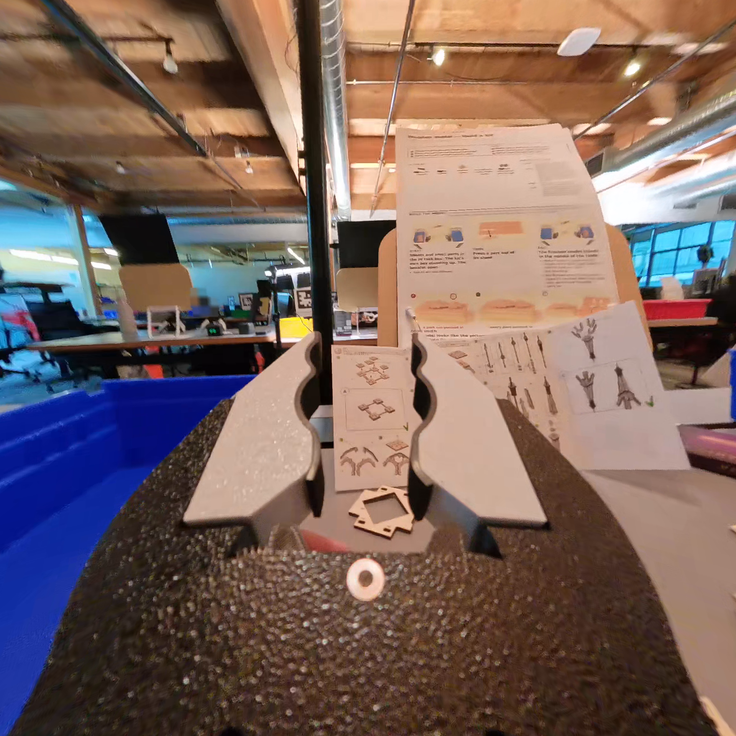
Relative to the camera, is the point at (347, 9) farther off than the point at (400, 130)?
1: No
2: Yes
2: Yes
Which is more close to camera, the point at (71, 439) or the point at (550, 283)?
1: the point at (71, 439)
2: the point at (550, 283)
1: the point at (71, 439)
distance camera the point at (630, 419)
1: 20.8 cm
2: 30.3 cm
2: 30.3 cm
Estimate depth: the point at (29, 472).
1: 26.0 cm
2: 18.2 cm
1: 26.0 cm
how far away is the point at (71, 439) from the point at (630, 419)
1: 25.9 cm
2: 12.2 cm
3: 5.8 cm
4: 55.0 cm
4: 55.0 cm
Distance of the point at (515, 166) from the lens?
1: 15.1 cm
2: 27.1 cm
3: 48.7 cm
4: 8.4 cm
3: 48.7 cm
